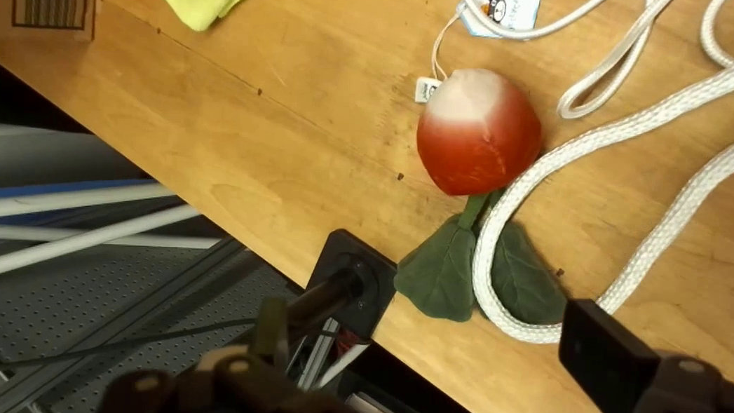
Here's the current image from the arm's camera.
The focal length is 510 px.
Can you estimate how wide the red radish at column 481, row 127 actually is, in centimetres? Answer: 7.3
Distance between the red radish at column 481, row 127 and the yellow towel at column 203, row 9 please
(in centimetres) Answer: 27.4
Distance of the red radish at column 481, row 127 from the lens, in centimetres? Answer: 30.1
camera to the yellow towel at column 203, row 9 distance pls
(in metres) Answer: 0.439
